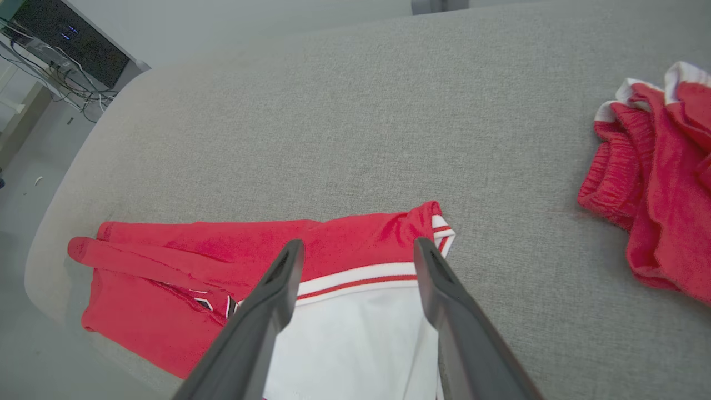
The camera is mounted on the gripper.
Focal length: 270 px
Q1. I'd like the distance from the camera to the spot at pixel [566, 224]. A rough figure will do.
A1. 182 mm.

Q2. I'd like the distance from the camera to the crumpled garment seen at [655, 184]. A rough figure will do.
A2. 136 mm.

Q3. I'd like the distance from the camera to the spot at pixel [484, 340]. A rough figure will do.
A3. 65 mm.

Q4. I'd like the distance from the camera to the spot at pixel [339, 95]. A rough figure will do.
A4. 295 mm.

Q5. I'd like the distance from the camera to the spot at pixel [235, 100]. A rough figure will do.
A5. 363 mm.

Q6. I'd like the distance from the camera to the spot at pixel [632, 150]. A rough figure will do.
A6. 158 mm.

